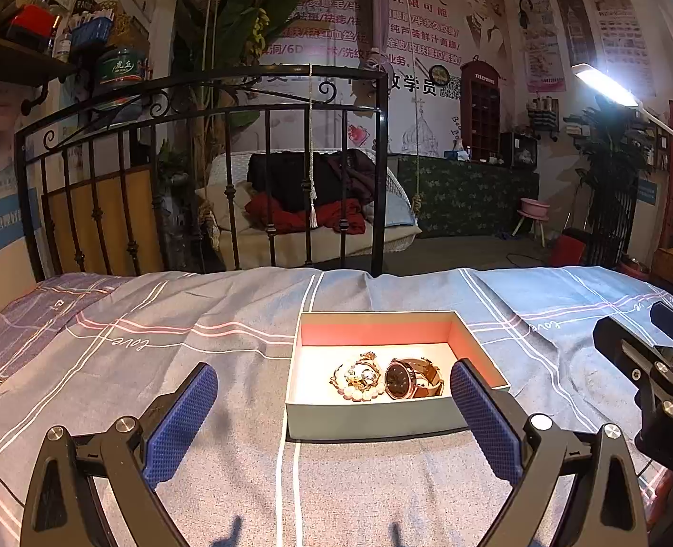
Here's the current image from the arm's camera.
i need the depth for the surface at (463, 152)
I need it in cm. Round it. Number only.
244
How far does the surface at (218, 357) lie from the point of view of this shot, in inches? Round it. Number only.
13
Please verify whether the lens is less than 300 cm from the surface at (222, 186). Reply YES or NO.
YES.
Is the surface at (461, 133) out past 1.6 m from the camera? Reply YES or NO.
YES.
